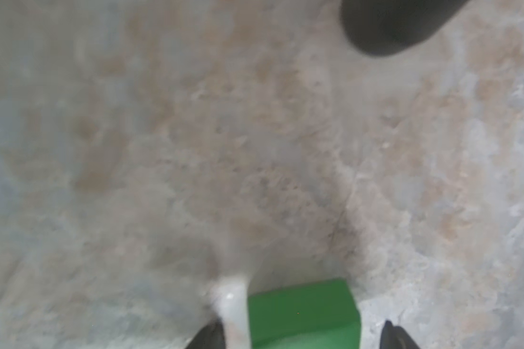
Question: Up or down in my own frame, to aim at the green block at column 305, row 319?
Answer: up

